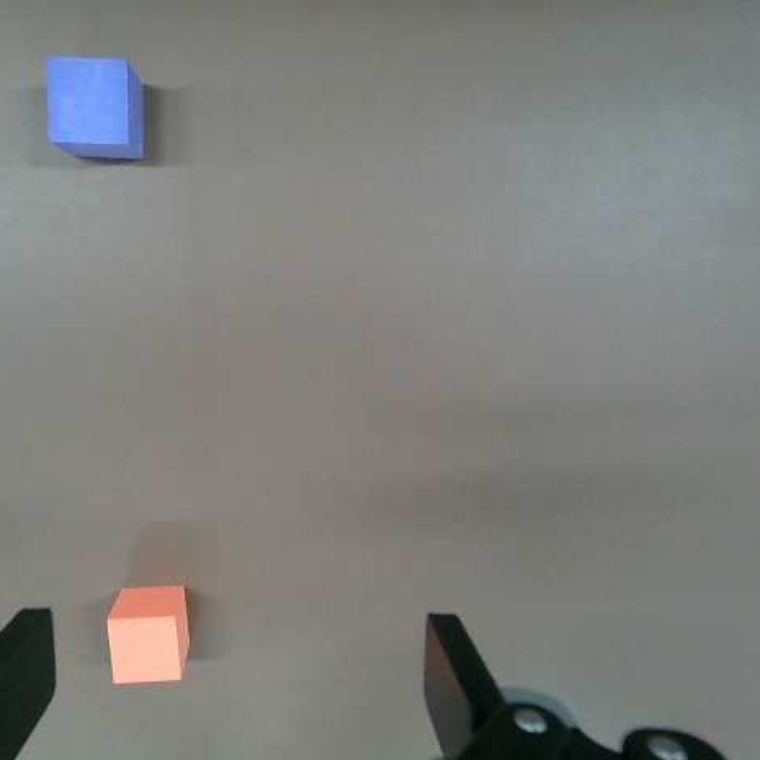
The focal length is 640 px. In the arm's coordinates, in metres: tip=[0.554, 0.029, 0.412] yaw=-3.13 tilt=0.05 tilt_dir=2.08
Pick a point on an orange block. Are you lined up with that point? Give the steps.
Orange block: at (149, 616)
Spot straight below the gripper: (258, 386)
Offset right in the image: about -0.099 m
Offset up in the image: about -0.196 m
Image right, in the arm's axes = (cos(yaw), sin(yaw)) = (cos(-3.13), sin(-3.13)) = (-1.000, -0.012)
Image up, in the arm's axes = (-sin(yaw), cos(yaw)) = (0.012, -1.000)
Move = offset right * image right + offset up * image up = -0.099 * (-1.000, -0.012) + (-0.196) * (0.012, -1.000) = (0.097, 0.197) m
Target = tip + move = (0.554, 0.029) + (0.097, 0.197) = (0.651, 0.226) m
Distance to move = sqrt(0.097^2 + 0.197^2) = 0.220 m
Lined up (within 0.02 m)? 0.220 >= 0.02, so no
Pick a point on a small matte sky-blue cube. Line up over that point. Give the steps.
Small matte sky-blue cube: at (95, 97)
Spot straight below the gripper: (258, 386)
Offset right in the image: about -0.114 m
Offset up in the image: about 0.228 m
Image right, in the arm's axes = (cos(yaw), sin(yaw)) = (cos(-3.13), sin(-3.13)) = (-1.000, -0.012)
Image up, in the arm's axes = (-sin(yaw), cos(yaw)) = (0.012, -1.000)
Move = offset right * image right + offset up * image up = -0.114 * (-1.000, -0.012) + 0.228 * (0.012, -1.000) = (0.117, -0.227) m
Target = tip + move = (0.554, 0.029) + (0.117, -0.227) = (0.671, -0.198) m
Distance to move = sqrt(0.117^2 + (-0.227)^2) = 0.255 m
Lined up to begin with (within 0.02 m)? 0.255 >= 0.02, so no
